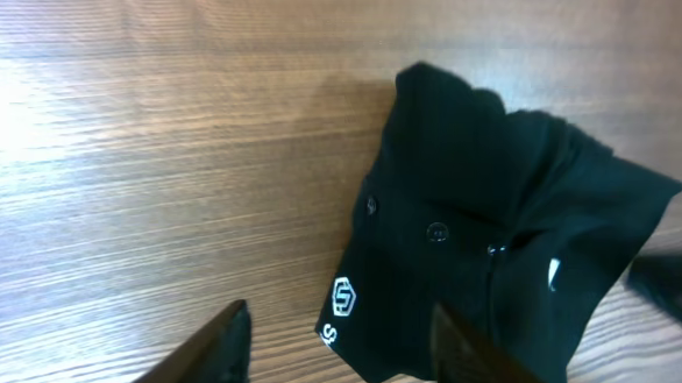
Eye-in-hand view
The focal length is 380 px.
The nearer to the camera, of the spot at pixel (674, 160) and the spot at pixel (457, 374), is the spot at pixel (457, 374).
